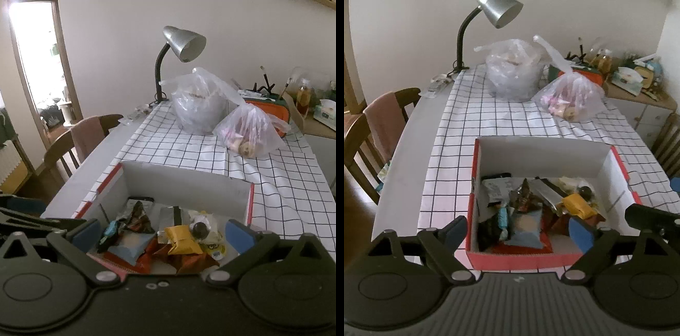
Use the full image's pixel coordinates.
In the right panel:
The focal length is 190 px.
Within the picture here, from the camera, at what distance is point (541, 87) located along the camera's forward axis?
71.7 centimetres

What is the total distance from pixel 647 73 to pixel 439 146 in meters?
1.149

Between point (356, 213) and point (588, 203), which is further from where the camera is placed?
point (356, 213)

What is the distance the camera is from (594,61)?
80.7 centimetres

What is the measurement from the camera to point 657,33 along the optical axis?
75.1 cm

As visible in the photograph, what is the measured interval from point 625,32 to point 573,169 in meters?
1.020

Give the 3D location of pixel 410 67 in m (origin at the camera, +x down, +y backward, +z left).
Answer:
(-0.518, -0.804, 0.524)

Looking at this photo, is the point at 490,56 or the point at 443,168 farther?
the point at 490,56

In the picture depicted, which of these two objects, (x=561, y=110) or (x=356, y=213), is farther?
(x=356, y=213)

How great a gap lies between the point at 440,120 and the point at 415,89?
283mm

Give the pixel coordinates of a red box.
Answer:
(520, 261)

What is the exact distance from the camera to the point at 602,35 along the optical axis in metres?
0.799

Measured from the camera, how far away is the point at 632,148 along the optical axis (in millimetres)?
535

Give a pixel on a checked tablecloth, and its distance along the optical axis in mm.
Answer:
[510, 124], 559 mm

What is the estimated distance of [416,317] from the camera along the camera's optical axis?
3.6cm

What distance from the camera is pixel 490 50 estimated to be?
1.944 ft

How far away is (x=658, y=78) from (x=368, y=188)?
1.580 m

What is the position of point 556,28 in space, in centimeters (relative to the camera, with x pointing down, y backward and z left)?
(-70.3, -76.6, -21.2)

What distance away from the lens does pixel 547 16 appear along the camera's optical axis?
0.718 meters
